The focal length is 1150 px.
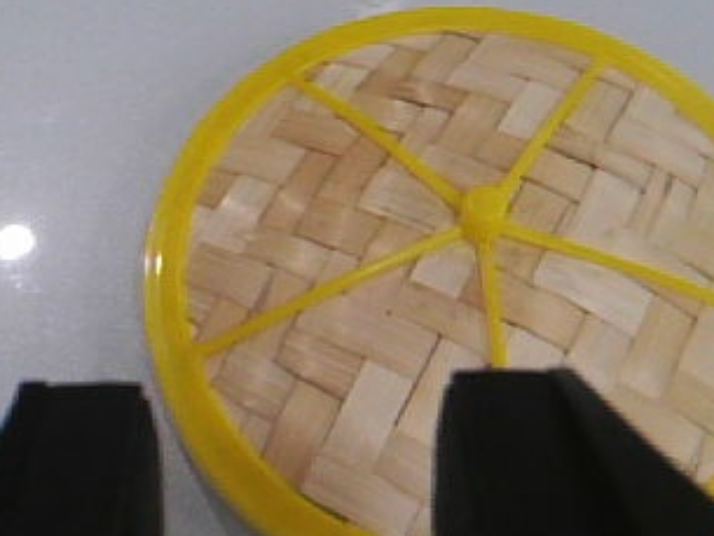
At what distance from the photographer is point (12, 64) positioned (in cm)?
44.6

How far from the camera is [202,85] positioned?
0.444 meters

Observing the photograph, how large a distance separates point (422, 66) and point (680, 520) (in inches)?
13.50

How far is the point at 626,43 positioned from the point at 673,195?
0.074m

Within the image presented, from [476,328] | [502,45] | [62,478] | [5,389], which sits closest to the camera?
[62,478]

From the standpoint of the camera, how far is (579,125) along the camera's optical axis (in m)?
0.402

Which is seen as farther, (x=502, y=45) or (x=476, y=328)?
(x=502, y=45)

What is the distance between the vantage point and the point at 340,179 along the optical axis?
38.7 centimetres

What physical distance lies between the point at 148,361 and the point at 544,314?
5.15 inches

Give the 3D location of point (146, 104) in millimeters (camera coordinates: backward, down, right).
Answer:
(-439, -63, -82)

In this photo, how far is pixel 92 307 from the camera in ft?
1.300

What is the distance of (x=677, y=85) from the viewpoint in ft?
1.395

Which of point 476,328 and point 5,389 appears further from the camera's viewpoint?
point 5,389

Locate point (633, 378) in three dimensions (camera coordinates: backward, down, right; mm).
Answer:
(-360, 32, 83)

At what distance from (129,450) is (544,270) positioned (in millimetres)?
278

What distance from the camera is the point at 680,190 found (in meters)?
0.395

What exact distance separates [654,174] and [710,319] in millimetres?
53

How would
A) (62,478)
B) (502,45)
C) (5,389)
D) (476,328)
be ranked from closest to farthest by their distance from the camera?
(62,478), (476,328), (5,389), (502,45)

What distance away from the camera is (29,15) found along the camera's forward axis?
45.8cm

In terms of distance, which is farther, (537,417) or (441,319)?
(441,319)

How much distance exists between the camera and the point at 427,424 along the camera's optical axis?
35.0 centimetres

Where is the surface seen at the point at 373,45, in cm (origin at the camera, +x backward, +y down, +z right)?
(-43.0, -8.4, 0.6)
